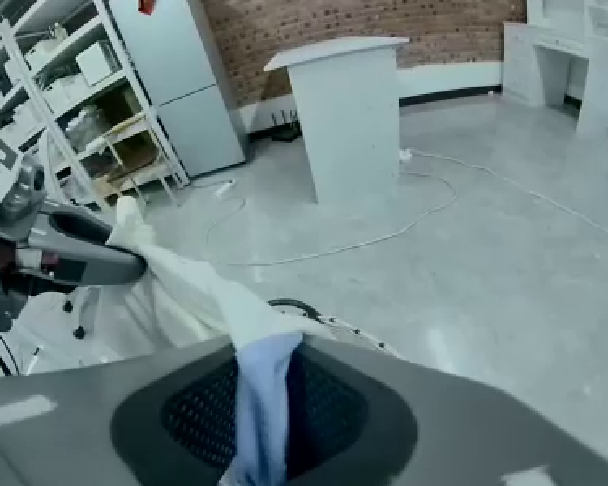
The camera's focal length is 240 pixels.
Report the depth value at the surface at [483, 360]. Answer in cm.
63.9

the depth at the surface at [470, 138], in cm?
147.5

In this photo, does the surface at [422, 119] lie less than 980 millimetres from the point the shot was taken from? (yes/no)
No

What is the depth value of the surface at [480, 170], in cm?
122.0

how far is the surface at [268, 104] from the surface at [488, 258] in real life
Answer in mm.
2033

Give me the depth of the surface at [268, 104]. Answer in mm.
1986

